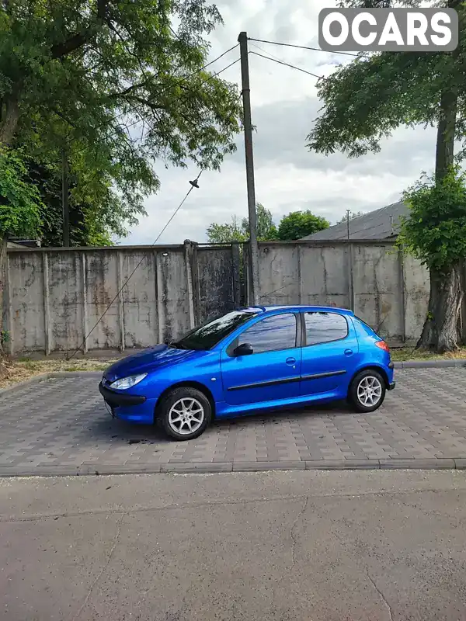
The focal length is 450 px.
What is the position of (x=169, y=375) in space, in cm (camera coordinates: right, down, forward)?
(-73, 74, 520)

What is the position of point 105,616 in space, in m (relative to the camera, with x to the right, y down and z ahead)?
(-0.69, 1.66, 2.46)

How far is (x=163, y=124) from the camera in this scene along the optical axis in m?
12.7

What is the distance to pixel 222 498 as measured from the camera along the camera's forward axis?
3.88 m

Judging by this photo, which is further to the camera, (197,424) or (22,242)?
(22,242)

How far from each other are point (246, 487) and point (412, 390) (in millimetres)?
4573

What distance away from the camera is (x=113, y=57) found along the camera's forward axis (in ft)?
35.1

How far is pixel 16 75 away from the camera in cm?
870

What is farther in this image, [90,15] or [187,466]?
[90,15]

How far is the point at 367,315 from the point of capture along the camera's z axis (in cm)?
1164

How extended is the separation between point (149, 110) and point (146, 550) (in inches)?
475

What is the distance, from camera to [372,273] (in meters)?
11.6

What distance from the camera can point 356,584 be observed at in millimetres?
2674

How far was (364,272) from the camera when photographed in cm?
1162

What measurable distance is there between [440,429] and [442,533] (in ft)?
8.10

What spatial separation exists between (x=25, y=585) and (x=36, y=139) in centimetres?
1206

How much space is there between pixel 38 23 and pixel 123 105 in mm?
3495

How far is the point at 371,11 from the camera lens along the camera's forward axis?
10227mm

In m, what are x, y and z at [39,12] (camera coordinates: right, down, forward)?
(-4.22, -6.51, 9.88)

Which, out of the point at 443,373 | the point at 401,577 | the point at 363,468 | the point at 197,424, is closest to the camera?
the point at 401,577

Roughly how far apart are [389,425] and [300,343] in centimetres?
151

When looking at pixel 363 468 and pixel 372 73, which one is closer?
pixel 363 468

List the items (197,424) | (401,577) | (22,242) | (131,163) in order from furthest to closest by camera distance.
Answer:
(22,242) > (131,163) > (197,424) > (401,577)
